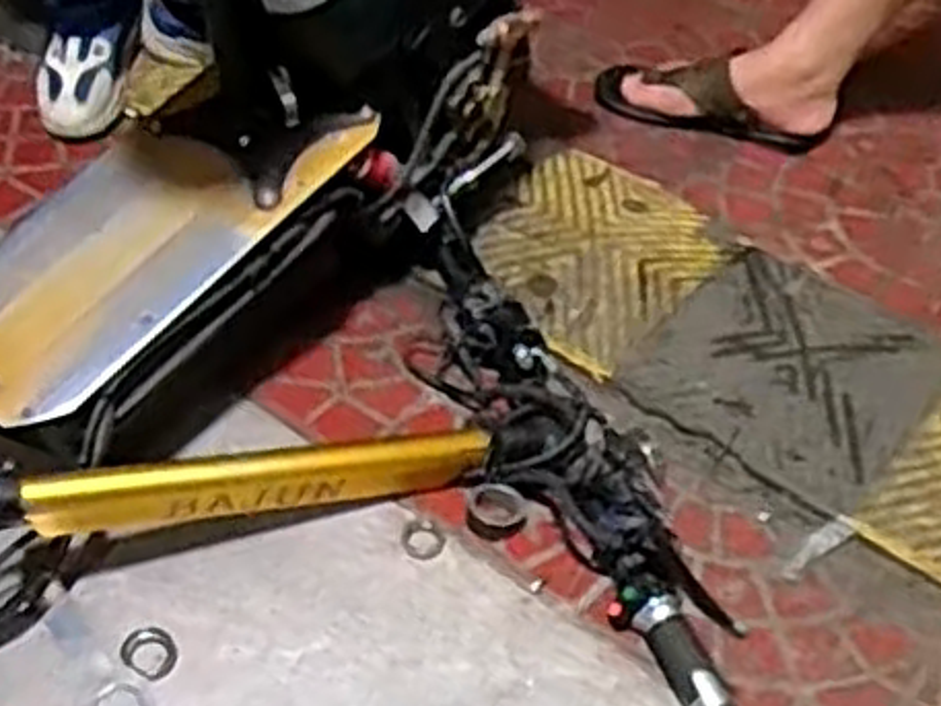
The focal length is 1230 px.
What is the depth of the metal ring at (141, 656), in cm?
102.3
